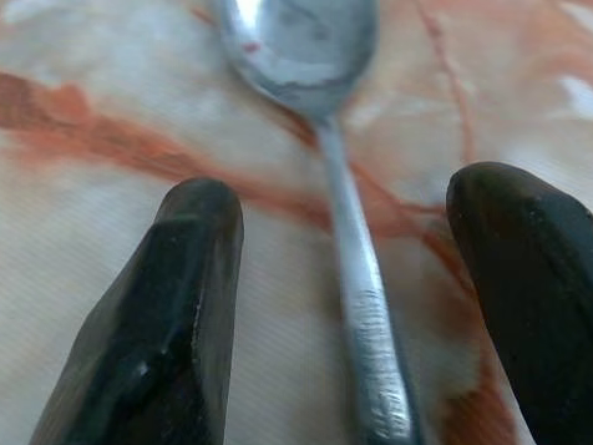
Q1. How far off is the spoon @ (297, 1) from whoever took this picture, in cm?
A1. 12.9 centimeters or so.

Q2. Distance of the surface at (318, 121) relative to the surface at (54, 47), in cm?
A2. That's roughly 7.9 centimeters.

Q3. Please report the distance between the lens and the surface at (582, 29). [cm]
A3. That's 13.5 centimeters.

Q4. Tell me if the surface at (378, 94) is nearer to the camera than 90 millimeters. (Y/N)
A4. N.

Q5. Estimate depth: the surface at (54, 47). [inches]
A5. I'd estimate 5.5 inches.

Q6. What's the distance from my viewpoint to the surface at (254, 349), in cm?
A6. Somewhere near 9.5 centimeters.

